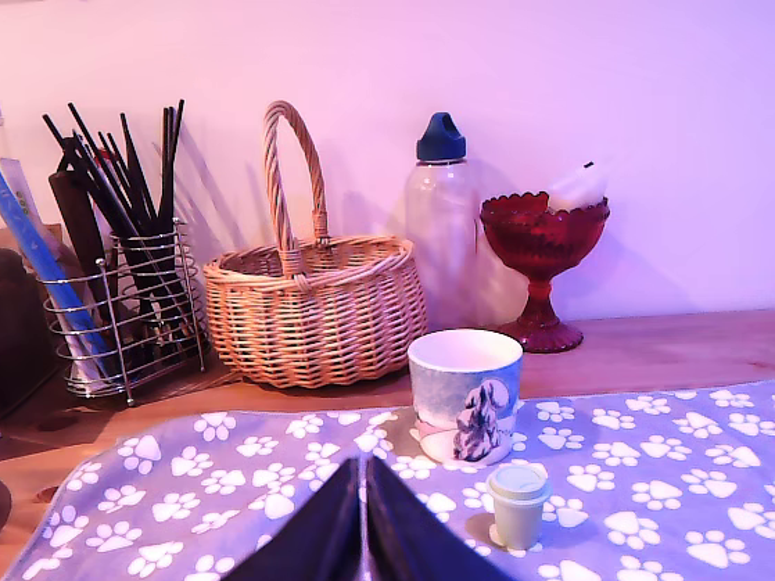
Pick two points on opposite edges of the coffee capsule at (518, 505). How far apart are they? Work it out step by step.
Real span ≈ 4.8 cm
Edges: (518, 465), (518, 549)
Apparent span = 549 - 465 = 84 px
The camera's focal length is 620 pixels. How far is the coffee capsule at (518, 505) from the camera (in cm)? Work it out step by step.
Distance = focal length × real span / apparent span = 620 × 4.8 / 84 = 35.4 cm
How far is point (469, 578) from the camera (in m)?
0.080
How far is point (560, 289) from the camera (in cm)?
71.5
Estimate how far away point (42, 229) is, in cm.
57.9
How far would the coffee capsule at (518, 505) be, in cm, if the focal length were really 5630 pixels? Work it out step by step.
Distance = focal length × real span / apparent span = 5630 × 4.8 / 84 = 321.7 cm
